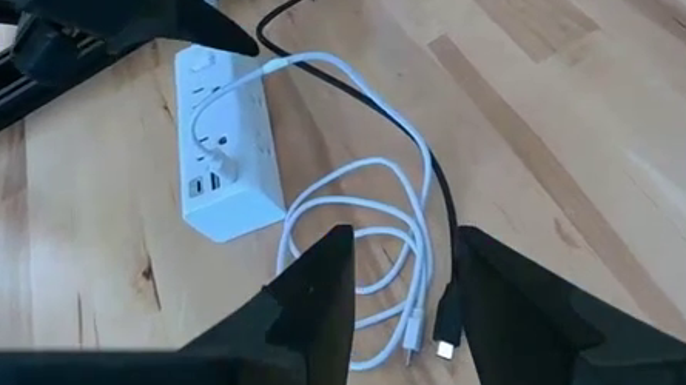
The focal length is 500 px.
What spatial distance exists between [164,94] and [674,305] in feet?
1.155

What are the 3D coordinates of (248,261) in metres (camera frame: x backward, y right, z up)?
(-0.296, -0.054, -0.039)

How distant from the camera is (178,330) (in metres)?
0.292

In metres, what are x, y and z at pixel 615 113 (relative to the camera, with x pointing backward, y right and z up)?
(-0.256, 0.144, 0.042)

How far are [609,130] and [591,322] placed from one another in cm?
22.2

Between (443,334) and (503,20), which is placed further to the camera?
(503,20)

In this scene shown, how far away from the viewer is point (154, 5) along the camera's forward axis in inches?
8.84

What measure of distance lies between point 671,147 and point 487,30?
0.127 m

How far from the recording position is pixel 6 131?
1.419 ft

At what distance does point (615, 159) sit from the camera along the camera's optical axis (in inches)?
9.67

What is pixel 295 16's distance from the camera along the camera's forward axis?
1.230 ft

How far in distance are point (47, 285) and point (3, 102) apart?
7.11 inches

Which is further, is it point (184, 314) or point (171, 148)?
point (171, 148)

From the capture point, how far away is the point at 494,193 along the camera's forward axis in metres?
0.261

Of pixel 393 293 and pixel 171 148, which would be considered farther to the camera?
pixel 171 148

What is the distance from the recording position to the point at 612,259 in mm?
227

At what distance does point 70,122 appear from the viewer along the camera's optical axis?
1.342ft
